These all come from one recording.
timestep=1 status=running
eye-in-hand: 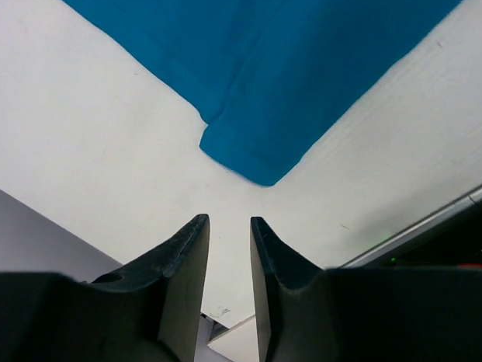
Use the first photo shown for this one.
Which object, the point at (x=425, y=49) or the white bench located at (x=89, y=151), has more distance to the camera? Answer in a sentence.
Of the point at (x=425, y=49) and the white bench located at (x=89, y=151), the more distant from the viewpoint is the white bench located at (x=89, y=151).
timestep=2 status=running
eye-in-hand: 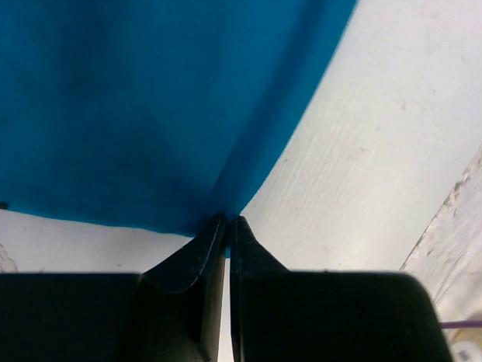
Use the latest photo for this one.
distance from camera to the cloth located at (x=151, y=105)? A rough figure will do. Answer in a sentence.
Looking through the camera, the cloth located at (x=151, y=105) is about 5 inches away.
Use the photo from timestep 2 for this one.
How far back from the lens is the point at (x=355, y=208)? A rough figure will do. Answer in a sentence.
The depth of the point at (x=355, y=208) is 8 inches.
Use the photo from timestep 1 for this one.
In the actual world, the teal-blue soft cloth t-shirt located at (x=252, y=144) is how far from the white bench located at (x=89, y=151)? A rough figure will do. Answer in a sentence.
The estimated distance from the white bench located at (x=89, y=151) to the teal-blue soft cloth t-shirt located at (x=252, y=144) is 6 inches.
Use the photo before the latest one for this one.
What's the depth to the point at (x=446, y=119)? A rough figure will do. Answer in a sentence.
The depth of the point at (x=446, y=119) is 8 inches.
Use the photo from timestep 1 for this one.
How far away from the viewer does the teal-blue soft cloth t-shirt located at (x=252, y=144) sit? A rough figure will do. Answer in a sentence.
The teal-blue soft cloth t-shirt located at (x=252, y=144) has a depth from the camera of 9 inches.
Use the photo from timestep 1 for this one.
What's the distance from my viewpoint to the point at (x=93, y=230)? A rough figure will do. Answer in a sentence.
The depth at the point at (x=93, y=230) is 13 inches.
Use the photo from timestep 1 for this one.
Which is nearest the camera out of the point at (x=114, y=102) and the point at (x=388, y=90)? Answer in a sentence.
When the point at (x=114, y=102) and the point at (x=388, y=90) are compared by distance to the camera, the closer is the point at (x=388, y=90).
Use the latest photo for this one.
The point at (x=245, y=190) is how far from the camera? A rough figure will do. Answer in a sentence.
The point at (x=245, y=190) lies at roughly 6 inches from the camera.
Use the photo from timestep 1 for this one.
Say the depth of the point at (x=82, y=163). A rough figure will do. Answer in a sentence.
The z-distance from the camera to the point at (x=82, y=163) is 11 inches.
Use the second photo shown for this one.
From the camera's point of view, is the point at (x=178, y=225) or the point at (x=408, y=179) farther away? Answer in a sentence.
Between the point at (x=408, y=179) and the point at (x=178, y=225), the object deeper in the scene is the point at (x=408, y=179).
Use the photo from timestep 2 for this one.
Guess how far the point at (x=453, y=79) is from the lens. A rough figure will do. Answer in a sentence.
From the look of it, the point at (x=453, y=79) is 7 inches from the camera.
